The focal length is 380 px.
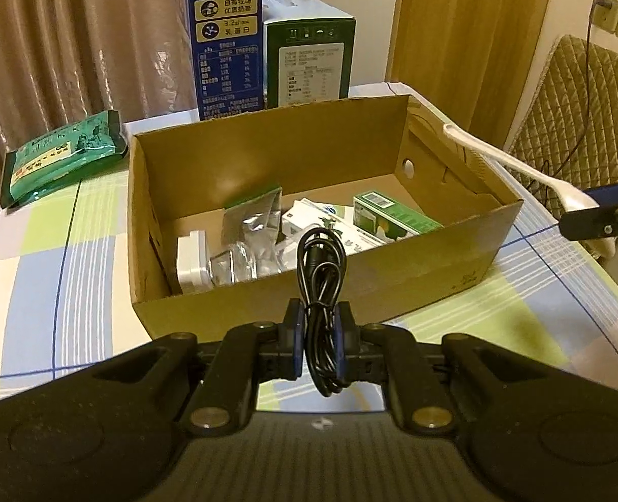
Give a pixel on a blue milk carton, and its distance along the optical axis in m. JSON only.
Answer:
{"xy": [222, 40], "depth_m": 0.398}

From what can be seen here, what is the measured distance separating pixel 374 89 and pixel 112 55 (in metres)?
1.010

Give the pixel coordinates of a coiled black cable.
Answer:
(321, 262)

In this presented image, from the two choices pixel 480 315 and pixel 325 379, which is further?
pixel 480 315

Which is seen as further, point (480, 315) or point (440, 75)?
point (440, 75)

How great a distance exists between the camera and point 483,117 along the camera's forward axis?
928 millimetres

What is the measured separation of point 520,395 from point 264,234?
0.311m

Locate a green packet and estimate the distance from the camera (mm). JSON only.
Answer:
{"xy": [66, 157], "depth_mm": 452}

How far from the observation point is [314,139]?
1.414 ft

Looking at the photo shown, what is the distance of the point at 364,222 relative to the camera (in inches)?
16.01

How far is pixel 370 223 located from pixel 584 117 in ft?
2.366

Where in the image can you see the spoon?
(518, 163)

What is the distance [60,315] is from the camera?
34.7 centimetres

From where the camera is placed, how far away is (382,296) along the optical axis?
0.321 meters

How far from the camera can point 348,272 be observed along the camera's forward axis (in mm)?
271

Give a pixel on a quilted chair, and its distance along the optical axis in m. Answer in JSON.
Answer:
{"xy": [599, 110], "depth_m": 0.646}

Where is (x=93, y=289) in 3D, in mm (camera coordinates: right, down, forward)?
(-240, 48, 373)

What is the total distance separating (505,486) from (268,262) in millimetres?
305

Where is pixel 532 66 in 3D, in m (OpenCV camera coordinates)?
(0.631, -0.507, 0.838)

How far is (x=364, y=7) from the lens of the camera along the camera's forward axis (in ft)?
2.334

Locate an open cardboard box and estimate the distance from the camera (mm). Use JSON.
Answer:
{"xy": [375, 278], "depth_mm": 293}

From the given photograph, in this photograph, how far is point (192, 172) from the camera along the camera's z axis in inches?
15.98

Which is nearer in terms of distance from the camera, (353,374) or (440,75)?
(353,374)
